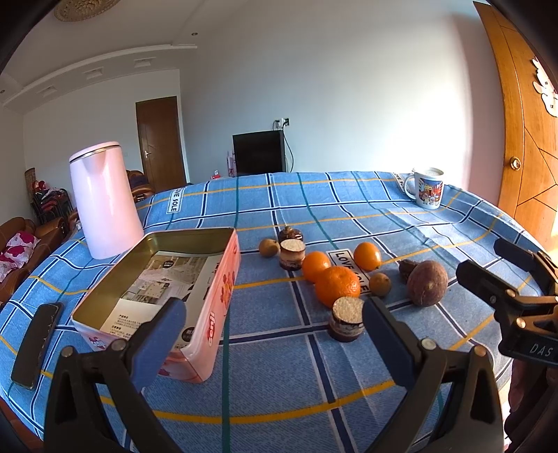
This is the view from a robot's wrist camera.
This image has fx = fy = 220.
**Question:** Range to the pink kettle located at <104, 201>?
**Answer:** 0.298 metres

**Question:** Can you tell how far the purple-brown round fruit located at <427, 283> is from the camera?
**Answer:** 0.167 metres

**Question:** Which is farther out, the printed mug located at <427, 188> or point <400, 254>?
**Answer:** the printed mug located at <427, 188>

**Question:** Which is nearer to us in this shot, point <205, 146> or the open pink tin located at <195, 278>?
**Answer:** the open pink tin located at <195, 278>

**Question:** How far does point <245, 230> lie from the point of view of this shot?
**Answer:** 0.387 metres

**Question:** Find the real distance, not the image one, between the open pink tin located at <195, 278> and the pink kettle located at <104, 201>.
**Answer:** 0.243 metres

